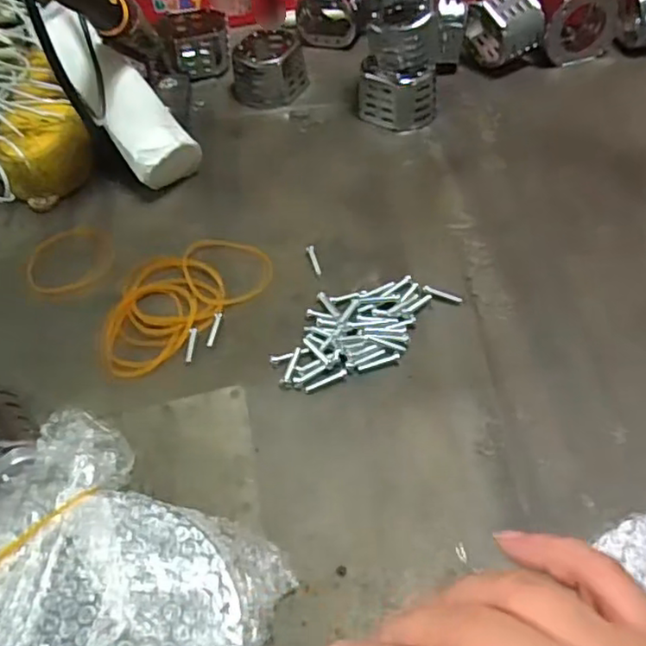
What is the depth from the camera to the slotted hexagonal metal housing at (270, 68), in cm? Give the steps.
Opposite edges: (270, 30), (270, 108)
Real size parallel to the image plane ~ 6.3 cm
Size in pixels = 108 - 30 = 78 px
Focal length ~ 630 px
Depth = focal length * real size / size in pixels = 630 * 6.3 / 78 = 50.9 cm
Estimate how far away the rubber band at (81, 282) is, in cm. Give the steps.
Opposite edges: (27, 262), (112, 261)
Real size parallel to the image plane ~ 5.3 cm
Size in pixels = sqrt((112 - 27)**2 + (262 - 261)**2) = 85 px
Depth = focal length * real size / size in pixels = 630 * 5.3 / 85 = 39.3 cm
